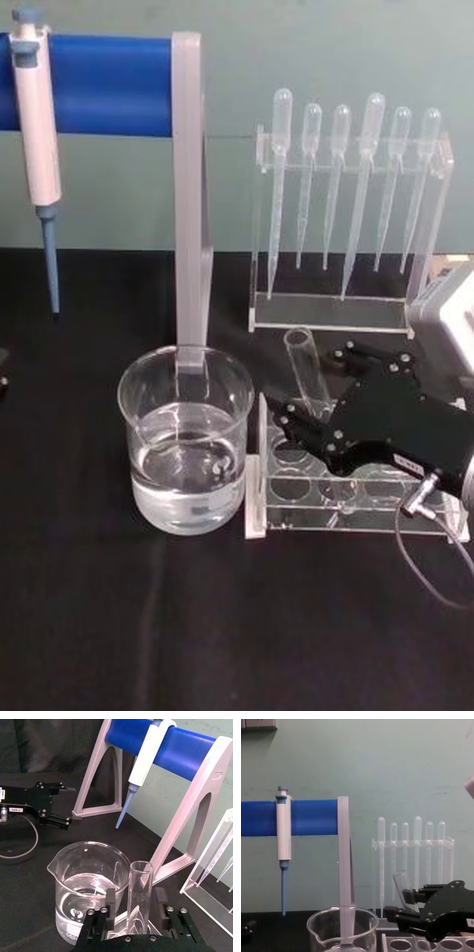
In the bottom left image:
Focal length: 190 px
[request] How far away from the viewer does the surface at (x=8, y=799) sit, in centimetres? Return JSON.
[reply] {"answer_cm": 32.0}
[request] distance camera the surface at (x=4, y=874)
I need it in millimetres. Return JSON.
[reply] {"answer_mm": 338}
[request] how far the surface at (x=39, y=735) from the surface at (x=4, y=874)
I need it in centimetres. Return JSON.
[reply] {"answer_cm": 53.5}
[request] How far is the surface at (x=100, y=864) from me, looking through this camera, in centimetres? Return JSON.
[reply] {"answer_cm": 27.9}
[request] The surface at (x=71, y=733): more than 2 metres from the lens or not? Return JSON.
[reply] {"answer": false}
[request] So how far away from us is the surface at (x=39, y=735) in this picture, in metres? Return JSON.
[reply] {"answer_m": 0.667}
